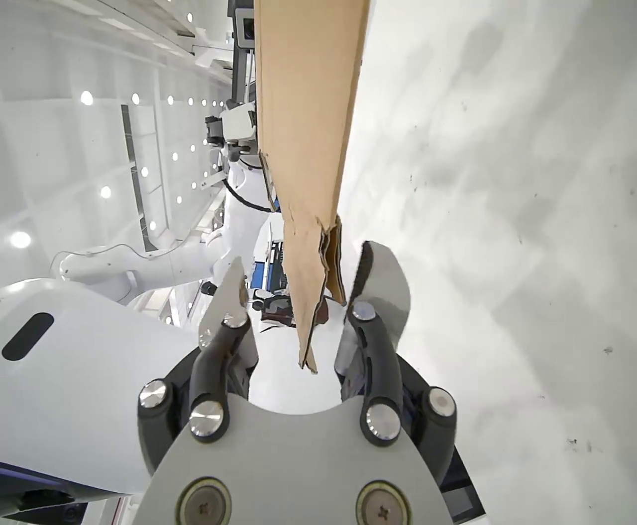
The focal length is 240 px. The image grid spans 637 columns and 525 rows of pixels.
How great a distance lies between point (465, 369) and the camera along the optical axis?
190mm

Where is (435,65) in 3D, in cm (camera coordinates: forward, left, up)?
(25.4, -15.5, 22.3)

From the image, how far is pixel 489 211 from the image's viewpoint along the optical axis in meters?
0.179

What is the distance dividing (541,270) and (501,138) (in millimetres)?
106

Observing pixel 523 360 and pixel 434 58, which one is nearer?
pixel 523 360

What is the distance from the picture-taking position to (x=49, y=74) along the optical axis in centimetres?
206.3

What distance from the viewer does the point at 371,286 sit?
91 mm

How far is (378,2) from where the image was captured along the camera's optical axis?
42.8cm

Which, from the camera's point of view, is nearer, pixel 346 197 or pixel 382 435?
pixel 382 435

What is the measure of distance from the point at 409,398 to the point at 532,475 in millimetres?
150

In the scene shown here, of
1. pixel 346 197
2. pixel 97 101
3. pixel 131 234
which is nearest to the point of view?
pixel 346 197

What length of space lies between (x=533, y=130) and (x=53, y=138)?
136.79 inches

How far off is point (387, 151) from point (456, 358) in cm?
30.6

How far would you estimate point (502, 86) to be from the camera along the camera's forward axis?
0.553 feet

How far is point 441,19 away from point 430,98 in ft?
0.290

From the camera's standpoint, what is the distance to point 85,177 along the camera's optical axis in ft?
8.536

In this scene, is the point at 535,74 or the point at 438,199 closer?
the point at 535,74

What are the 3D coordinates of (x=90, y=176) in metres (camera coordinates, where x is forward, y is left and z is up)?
(2.655, 2.398, 0.940)

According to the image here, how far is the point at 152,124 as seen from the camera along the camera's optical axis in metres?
3.489

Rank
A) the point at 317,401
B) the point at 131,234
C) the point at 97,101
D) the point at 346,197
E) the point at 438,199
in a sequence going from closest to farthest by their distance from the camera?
the point at 438,199
the point at 317,401
the point at 346,197
the point at 97,101
the point at 131,234

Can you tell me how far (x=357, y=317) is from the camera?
3.33 inches

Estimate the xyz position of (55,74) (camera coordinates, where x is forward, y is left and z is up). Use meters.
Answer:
(2.123, 2.399, 1.818)

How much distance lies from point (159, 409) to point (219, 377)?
1.8cm
